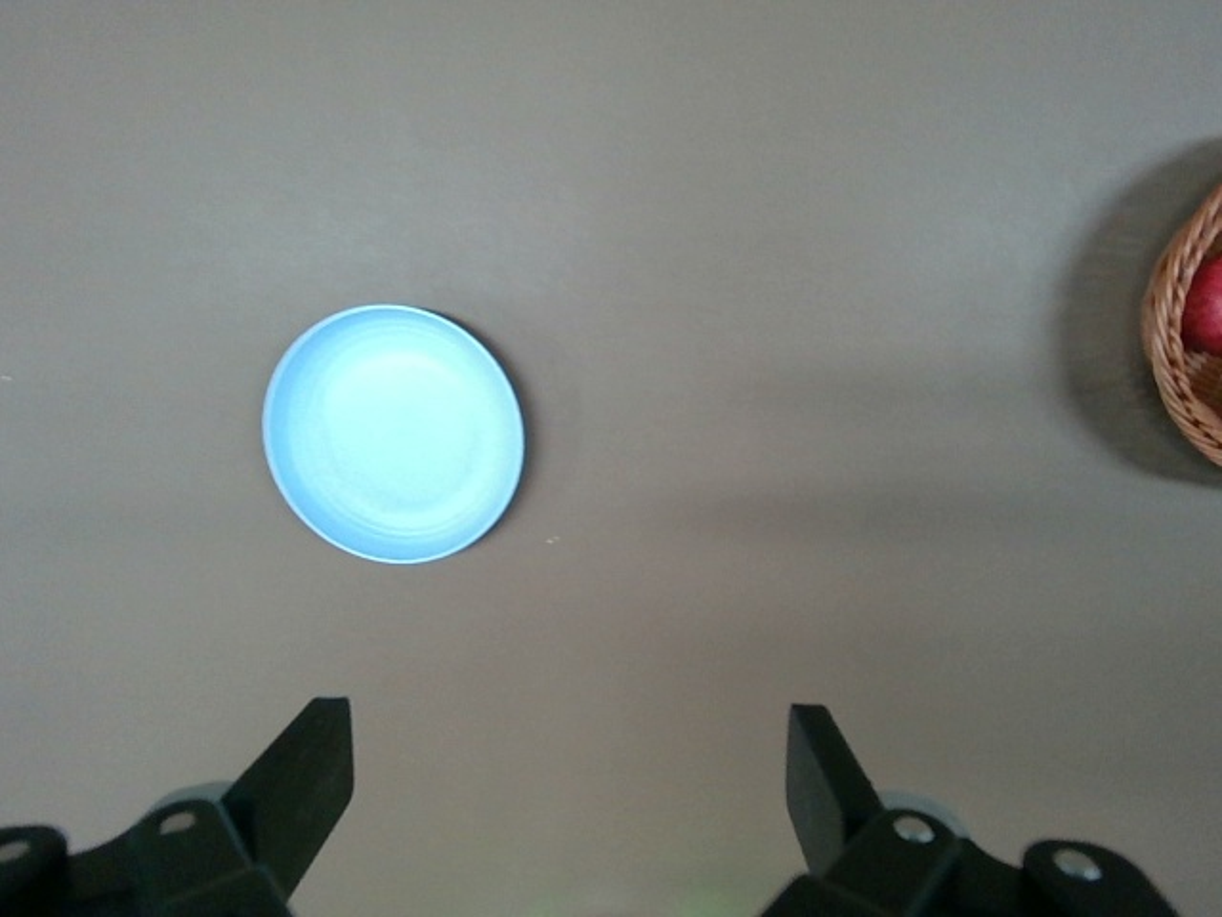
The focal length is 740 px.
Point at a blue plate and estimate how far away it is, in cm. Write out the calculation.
Position in the image: (392, 415)
Endpoints: (264, 434), (524, 434)
Size in pixels = 524 - 264 = 260 px
Actual size ≈ 20.0 cm
Distance = focal length · actual size / size in pixels = 740 · 20.0 / 260 = 56.9 cm
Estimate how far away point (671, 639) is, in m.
0.610
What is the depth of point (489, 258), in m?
0.554
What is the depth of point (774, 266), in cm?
54.7
